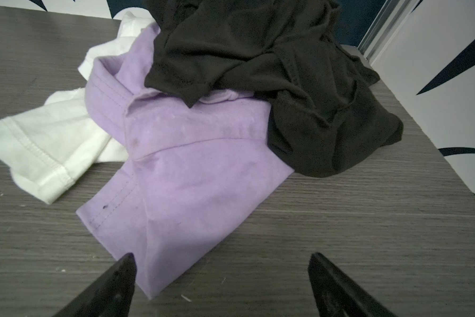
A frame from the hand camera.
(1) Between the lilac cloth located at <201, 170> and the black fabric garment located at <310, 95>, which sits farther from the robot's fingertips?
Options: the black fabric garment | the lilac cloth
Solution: the black fabric garment
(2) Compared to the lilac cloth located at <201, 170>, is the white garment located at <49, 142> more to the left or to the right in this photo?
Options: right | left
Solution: left
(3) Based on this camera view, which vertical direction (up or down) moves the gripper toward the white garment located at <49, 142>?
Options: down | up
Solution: up
